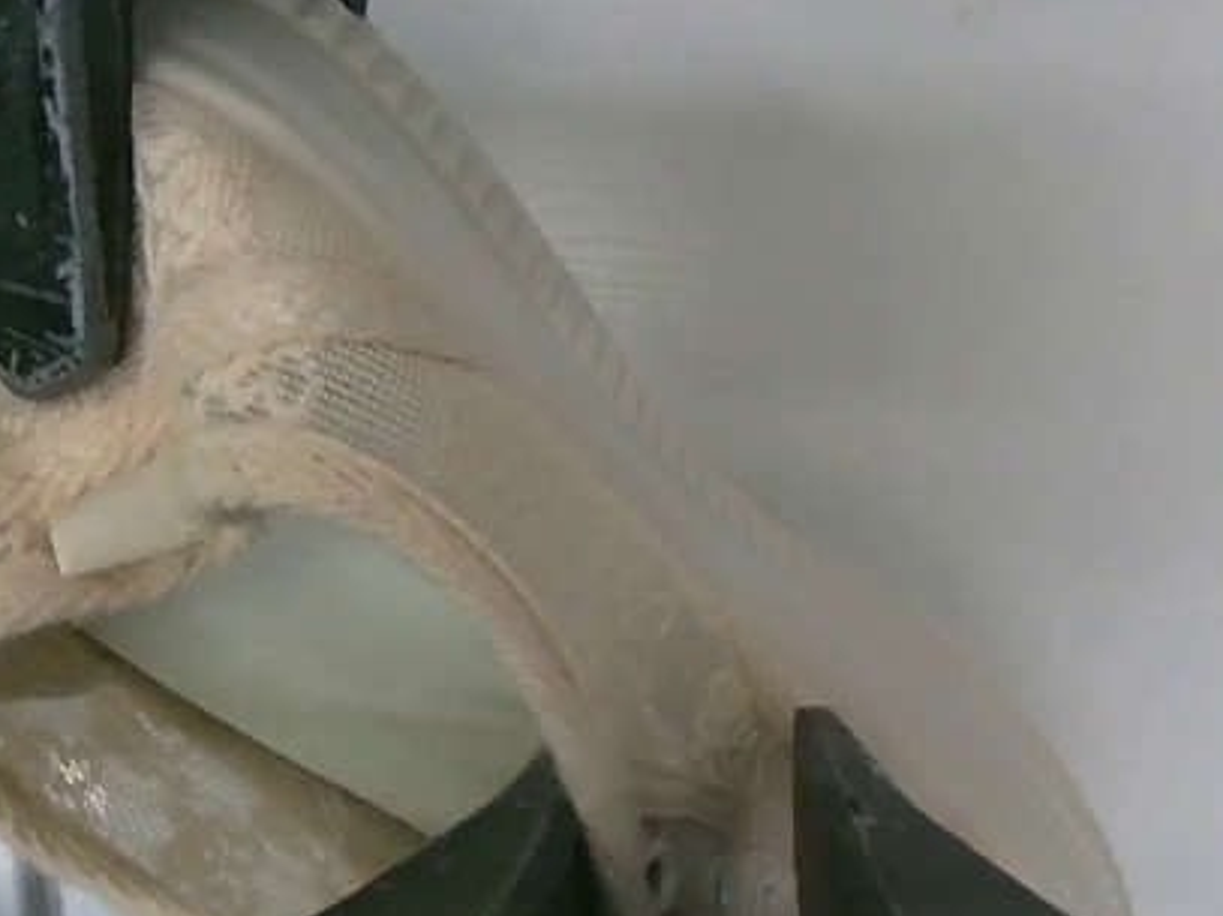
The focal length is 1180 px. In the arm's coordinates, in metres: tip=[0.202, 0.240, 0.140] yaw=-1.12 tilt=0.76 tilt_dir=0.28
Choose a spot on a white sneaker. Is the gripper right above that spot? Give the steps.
White sneaker: at (229, 620)
Where the gripper would land: (703, 737)
Gap right in the picture ≈ -0.057 m
Gap up in the picture ≈ 0.016 m
Picture right, in the arm's axes = (cos(yaw), sin(yaw)) = (cos(-1.12), sin(-1.12)) = (0.436, -0.900)
Picture up, in the arm's axes = (-sin(yaw), cos(yaw)) = (0.900, 0.436)
Move = gap right × picture right + gap up × picture up = -0.057 × (0.436, -0.900) + 0.016 × (0.900, 0.436) = (-0.010, 0.058) m
Goal = tip + move = (0.202, 0.240) + (-0.010, 0.058) = (0.192, 0.298) m
Length of the move = √((-0.010)² + 0.058²) = 0.059 m
Lined up (within 0.02 m)? 0.059 ≥ 0.02, so no
